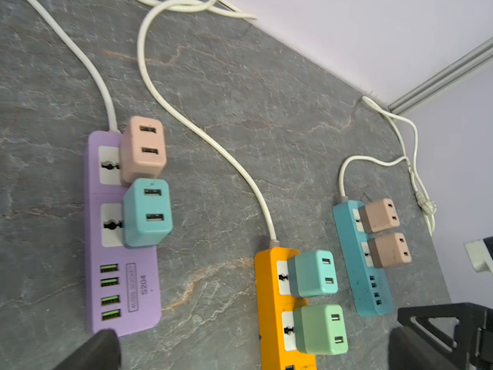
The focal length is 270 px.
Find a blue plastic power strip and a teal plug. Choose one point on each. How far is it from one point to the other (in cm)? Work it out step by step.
Blue plastic power strip: at (369, 287), depth ≈ 38.4 cm
Teal plug: at (313, 281), depth ≈ 27.5 cm
Difference across the image ≈ 11.4 cm
Depth difference = 38.4 − 27.5 = 10.9 cm
Total distance = √(difference across the image² + depth difference²) = √(11.4² + 10.9²) = 15.8 cm
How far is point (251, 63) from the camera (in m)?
0.461
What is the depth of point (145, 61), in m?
0.335
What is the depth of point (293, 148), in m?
0.447
